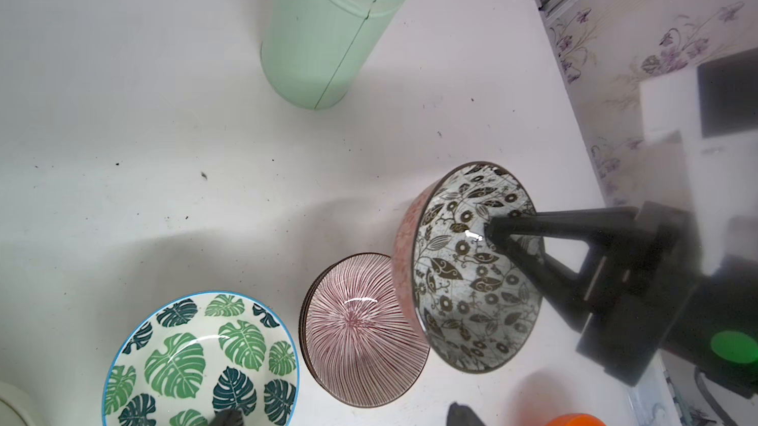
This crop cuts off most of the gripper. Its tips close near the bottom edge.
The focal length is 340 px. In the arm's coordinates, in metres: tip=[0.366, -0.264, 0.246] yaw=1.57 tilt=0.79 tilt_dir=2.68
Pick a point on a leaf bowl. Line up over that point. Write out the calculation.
Leaf bowl: pixel (200, 382)
Going straight down, the gripper lands at: (242, 350)
Offset right in the image ≈ -0.031 m
Offset up in the image ≈ -0.021 m
Image right, in the arm's axes = (cos(yaw), sin(yaw)) = (cos(1.57), sin(1.57)) = (0.001, 1.000)
Image up, in the arm's axes = (-sin(yaw), cos(yaw)) = (-1.000, 0.001)
Move = offset right × image right + offset up × image up = -0.031 × (0.001, 1.000) + (-0.021) × (-1.000, 0.001) = (0.021, -0.031) m
New position = tip + move = (0.366, -0.264) + (0.021, -0.031) = (0.387, -0.295) m
Length of the move = √(0.021² + (-0.031)²) = 0.037 m
Already lined up (within 0.02 m)? 0.037 ≥ 0.02, so no
